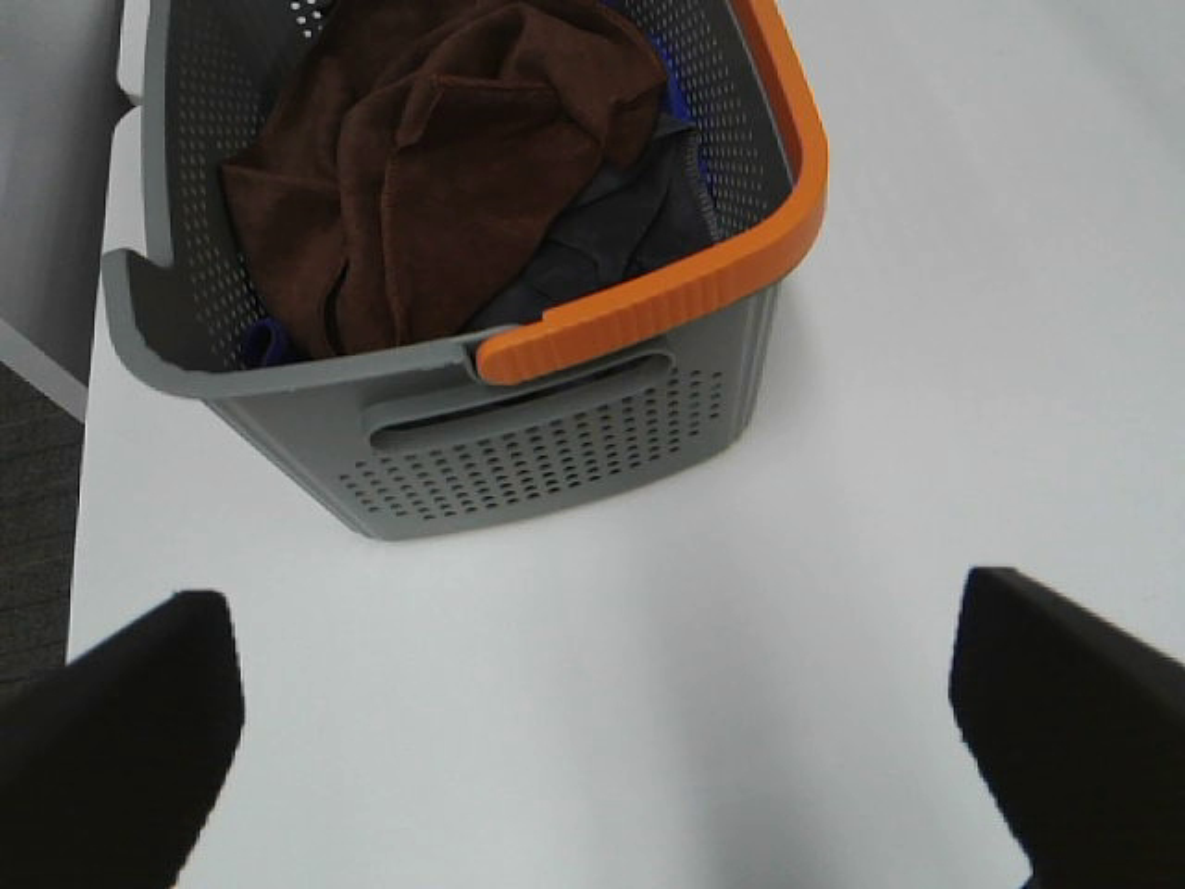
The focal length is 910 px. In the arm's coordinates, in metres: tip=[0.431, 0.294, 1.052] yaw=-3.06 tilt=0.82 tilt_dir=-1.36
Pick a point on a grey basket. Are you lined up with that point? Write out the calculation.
Grey basket: at (413, 449)
Where the gripper would land if lowered vertically: (664, 785)
Offset right in the image ≈ -0.091 m
Offset up in the image ≈ 0.115 m
Image right, in the arm's axes = (cos(yaw), sin(yaw)) = (cos(-3.06), sin(-3.06)) = (-0.997, -0.082)
Image up, in the arm's axes = (-sin(yaw), cos(yaw)) = (0.082, -0.997)
Move = offset right × image right + offset up × image up = -0.091 × (-0.997, -0.082) + 0.115 × (0.082, -0.997) = (0.100, -0.107) m
New position = tip + move = (0.431, 0.294) + (0.100, -0.107) = (0.531, 0.187) m
Distance to move = √(0.100² + (-0.107)²) = 0.146 m
Lined up (within 0.02 m)? 0.146 ≥ 0.02, so no
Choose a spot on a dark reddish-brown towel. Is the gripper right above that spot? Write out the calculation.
Dark reddish-brown towel: at (437, 128)
Where the gripper would land if lowered vertically: (664, 785)
Offset right in the image ≈ -0.099 m
Offset up in the image ≈ 0.294 m
Image right, in the arm's axes = (cos(yaw), sin(yaw)) = (cos(-3.06), sin(-3.06)) = (-0.997, -0.082)
Image up, in the arm's axes = (-sin(yaw), cos(yaw)) = (0.082, -0.997)
Move = offset right × image right + offset up × image up = -0.099 × (-0.997, -0.082) + 0.294 × (0.082, -0.997) = (0.123, -0.285) m
New position = tip + move = (0.431, 0.294) + (0.123, -0.285) = (0.554, 0.009) m
Distance to move = √(0.123² + (-0.285)²) = 0.310 m
Lined up (within 0.02 m)? 0.310 ≥ 0.02, so no
